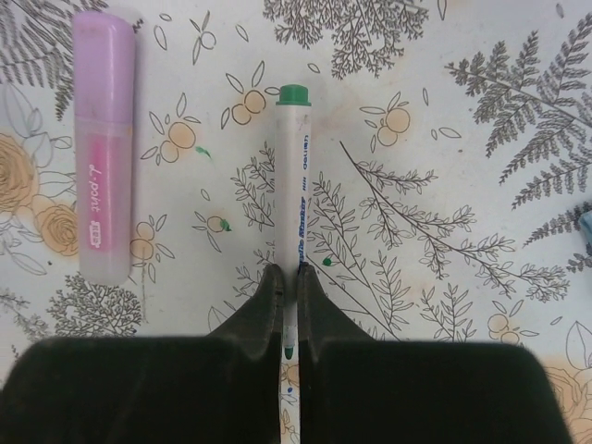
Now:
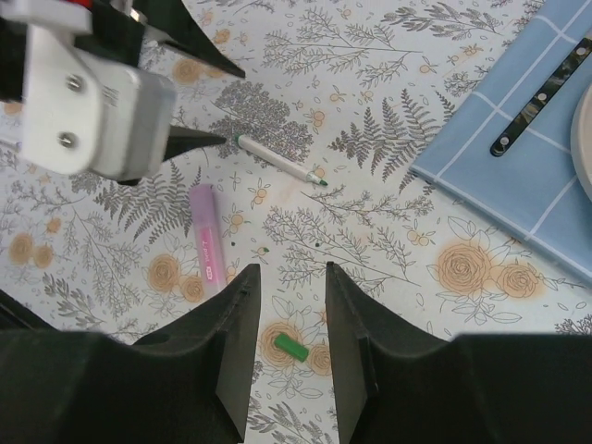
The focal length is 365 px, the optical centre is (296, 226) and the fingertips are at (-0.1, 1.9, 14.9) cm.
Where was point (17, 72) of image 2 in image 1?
out of view
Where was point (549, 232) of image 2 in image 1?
out of view
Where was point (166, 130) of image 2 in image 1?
out of view
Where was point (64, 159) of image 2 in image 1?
out of view
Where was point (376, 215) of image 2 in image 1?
[460, 260]
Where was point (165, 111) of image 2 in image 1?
out of view
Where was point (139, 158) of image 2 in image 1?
out of view
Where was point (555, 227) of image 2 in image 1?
out of view
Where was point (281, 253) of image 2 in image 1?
[252, 244]
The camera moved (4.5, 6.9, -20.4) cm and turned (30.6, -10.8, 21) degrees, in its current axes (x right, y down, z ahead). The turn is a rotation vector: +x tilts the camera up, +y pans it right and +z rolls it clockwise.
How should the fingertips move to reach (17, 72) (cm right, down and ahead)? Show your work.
Same point in image 1: out of view, so can't triangulate
Depth ≈ 17.3 cm
Right of the camera ≈ -13.4 cm
Down from the camera ≈ -7.4 cm
Offset = (right, down, depth) − fingertips = (-13.4, -7.4, 17.3) − (-0.1, 1.9, 14.9) = (-13.3, -9.3, 2.4) cm
Between the fingers? no
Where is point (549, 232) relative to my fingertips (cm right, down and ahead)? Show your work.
Same point in image 1: out of view, so can't triangulate
Depth ≈ 27.2 cm
Right of the camera ≈ 19.2 cm
Down from the camera ≈ 0.5 cm
Offset = (right, down, depth) − fingertips = (19.2, 0.5, 27.2) − (-0.1, 1.9, 14.9) = (19.3, -1.4, 12.3) cm
Between the fingers? no
